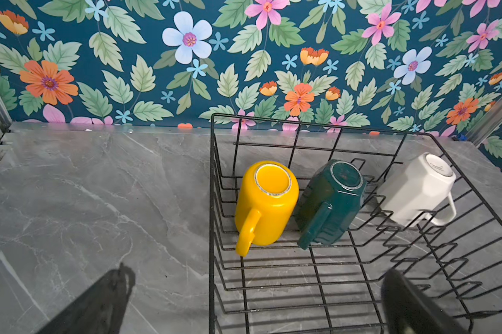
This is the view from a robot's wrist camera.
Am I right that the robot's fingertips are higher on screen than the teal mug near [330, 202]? No.
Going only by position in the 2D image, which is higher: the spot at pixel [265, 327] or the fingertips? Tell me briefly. In the 2D image, the fingertips appear higher than the spot at pixel [265, 327].
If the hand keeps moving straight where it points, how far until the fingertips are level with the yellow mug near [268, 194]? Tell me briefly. About 8.1 inches.
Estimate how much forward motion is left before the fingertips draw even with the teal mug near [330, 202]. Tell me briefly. Roughly 8.5 inches ahead of the tips.
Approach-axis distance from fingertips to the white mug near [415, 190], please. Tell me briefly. Approximately 10.9 inches.
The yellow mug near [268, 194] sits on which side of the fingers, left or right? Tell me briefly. Right.
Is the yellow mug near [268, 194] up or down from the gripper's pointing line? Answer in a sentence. Move down.
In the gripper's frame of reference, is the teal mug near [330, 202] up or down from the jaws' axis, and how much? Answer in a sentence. Shift 5.7 inches down.
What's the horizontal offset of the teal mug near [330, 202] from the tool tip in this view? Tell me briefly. Maybe 4.2 inches right.
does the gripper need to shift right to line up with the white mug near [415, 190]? yes
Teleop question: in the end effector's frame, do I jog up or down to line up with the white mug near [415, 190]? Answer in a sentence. Go down.
